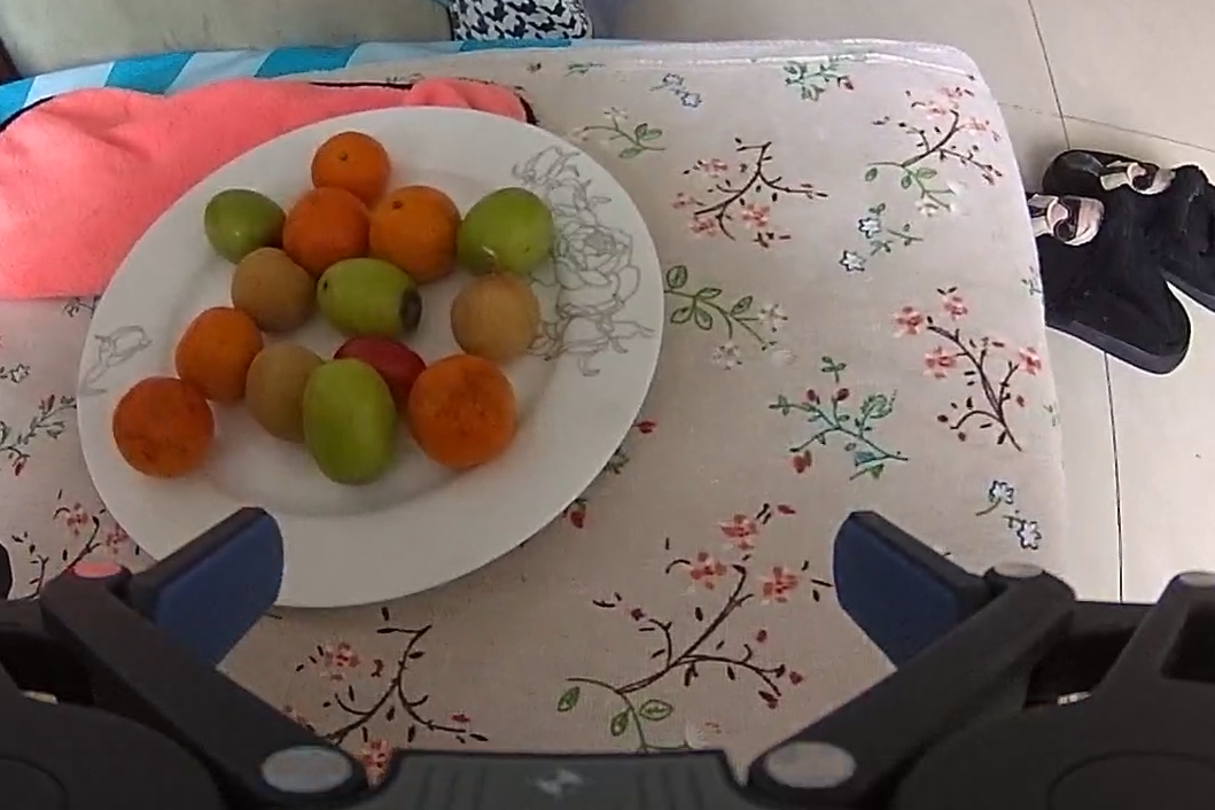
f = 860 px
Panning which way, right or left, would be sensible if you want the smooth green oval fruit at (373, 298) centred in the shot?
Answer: left
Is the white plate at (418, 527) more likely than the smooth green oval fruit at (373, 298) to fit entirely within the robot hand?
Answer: no
